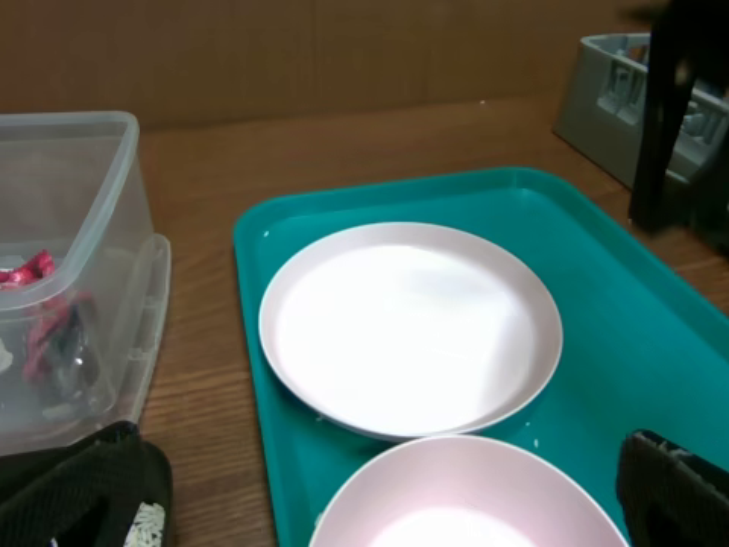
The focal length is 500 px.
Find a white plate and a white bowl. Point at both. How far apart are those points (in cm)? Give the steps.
White plate: pixel (410, 328), depth ≈ 31.9 cm
White bowl: pixel (454, 491), depth ≈ 21.4 cm
Difference in the image plane ≈ 6.1 cm
Depth difference = 31.9 − 21.4 = 10.5 cm
Straight-line distance = √(difference in the image plane² + depth difference²) = √(6.1² + 10.5²) = 12.1 cm
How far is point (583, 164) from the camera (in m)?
0.526
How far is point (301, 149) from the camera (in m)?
0.530
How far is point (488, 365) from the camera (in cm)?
29.7
